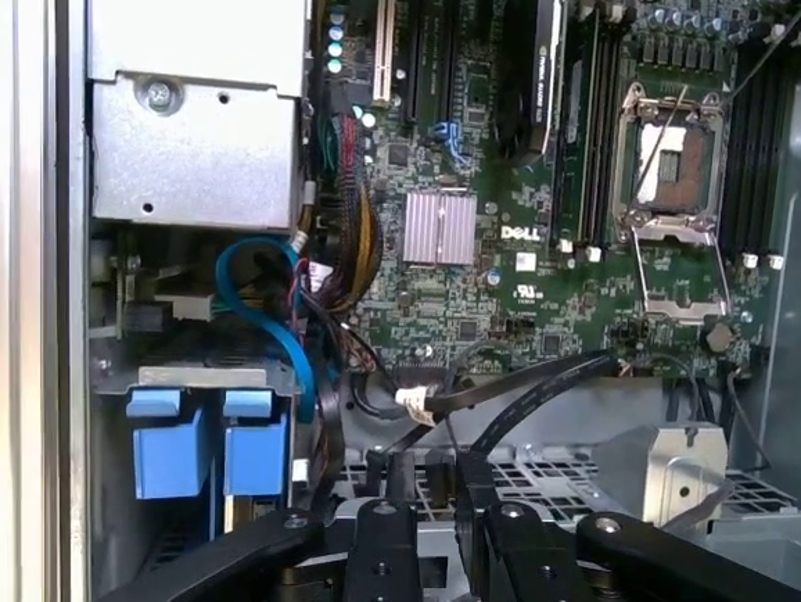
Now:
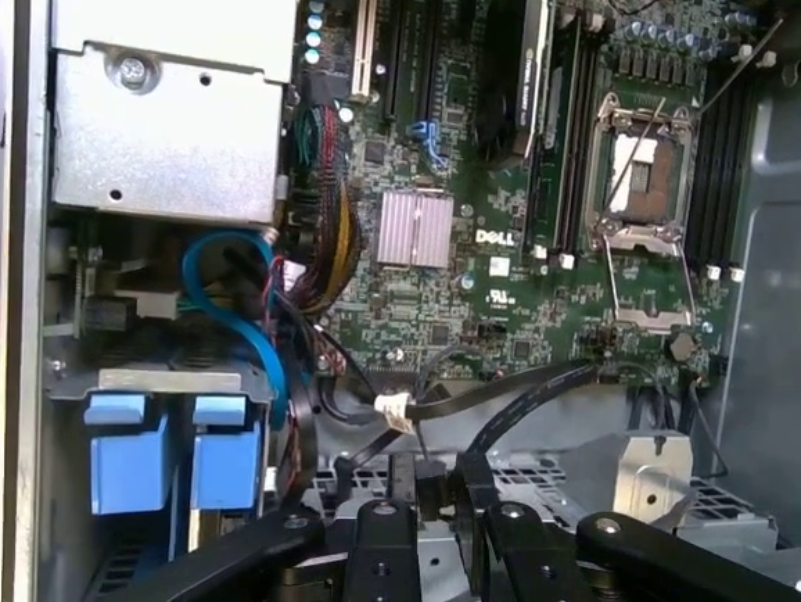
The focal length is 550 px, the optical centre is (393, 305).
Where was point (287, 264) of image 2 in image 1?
[314, 265]
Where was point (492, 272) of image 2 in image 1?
[519, 267]
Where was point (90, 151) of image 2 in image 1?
[124, 170]
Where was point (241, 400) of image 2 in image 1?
[268, 394]
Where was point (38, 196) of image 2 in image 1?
[79, 212]
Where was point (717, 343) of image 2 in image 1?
[758, 333]
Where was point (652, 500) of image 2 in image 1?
[684, 492]
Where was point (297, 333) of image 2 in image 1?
[325, 332]
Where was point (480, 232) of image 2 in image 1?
[505, 228]
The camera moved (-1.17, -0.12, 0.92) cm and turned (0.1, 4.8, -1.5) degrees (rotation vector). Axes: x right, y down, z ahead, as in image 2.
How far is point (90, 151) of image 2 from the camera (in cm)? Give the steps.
Same point in image 1: (124, 170)
Lens distortion: small
Without the rotation = (124, 170) rotated by (-0.1, -4.8, 1.5) degrees = (68, 157)
Parallax in x = 68 - 90 = -22 px
Pixels from centre = 68 - 393 = -325 px
Depth = (focal length × move right - pixels from centre × move ahead) / parallax = (550 × (-1.17) - (-325) × 0.92) / (-22) = (-643.5 - (-299)) / (-22) = -344.5 / (-22) = 15.7 cm
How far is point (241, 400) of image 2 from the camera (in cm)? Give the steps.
Same point in image 1: (268, 394)
Lens distortion: small
Without the rotation = (268, 394) rotated by (-0.1, -4.8, 1.5) degrees = (216, 393)
Parallax in x = 216 - 241 = -25 px
Pixels from centre = 216 - 393 = -177 px
Depth = (focal length × move right - pixels from centre × move ahead) / parallax = (550 × (-1.17) - (-177) × 0.92) / (-25) = (-643.5 - (-162.84)) / (-25) = -480.66 / (-25) = 19.2 cm
